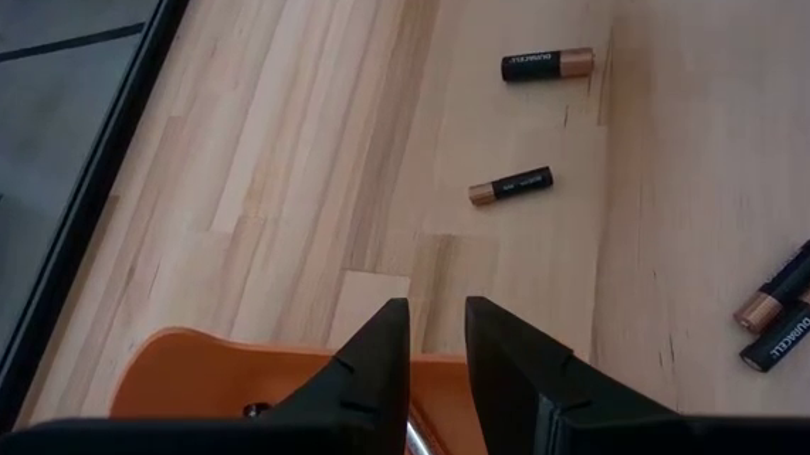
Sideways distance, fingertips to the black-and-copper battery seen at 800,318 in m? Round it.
0.15 m right.

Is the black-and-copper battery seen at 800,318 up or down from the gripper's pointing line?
Down.

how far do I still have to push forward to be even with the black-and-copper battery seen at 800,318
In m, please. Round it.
0.06 m.

